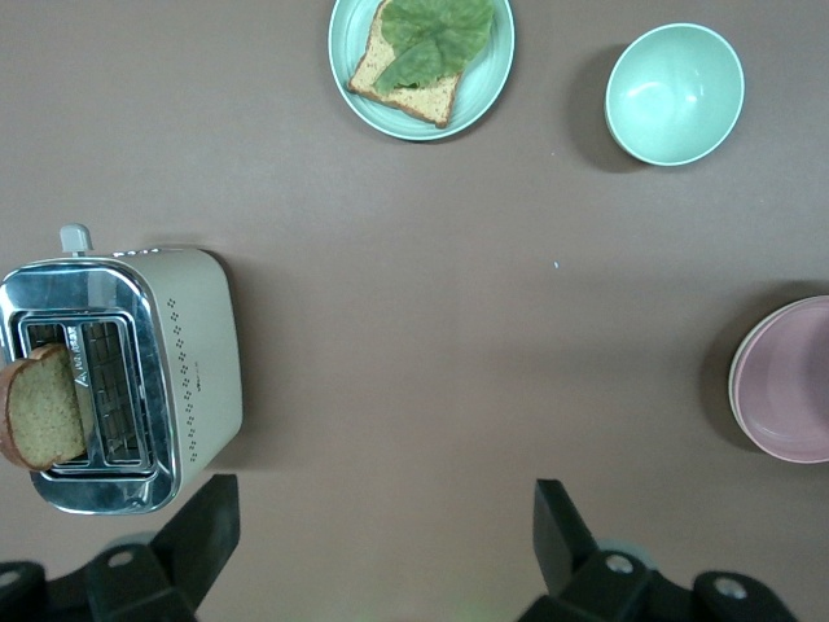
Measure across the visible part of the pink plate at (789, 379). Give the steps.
Actual size: about 17.5 cm
Edges: (778, 310), (778, 458)
Size in pixels = 458 - 310 = 148 px
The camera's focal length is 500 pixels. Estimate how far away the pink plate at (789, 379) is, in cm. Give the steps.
Depth = focal length * actual size / size in pixels = 500 * 17.5 / 148 = 59.1 cm
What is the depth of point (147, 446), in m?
0.478
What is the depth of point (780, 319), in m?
0.558
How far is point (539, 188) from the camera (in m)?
0.575
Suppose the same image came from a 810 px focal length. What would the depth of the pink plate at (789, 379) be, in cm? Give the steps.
Depth = focal length * actual size / size in pixels = 810 * 17.5 / 148 = 95.8 cm
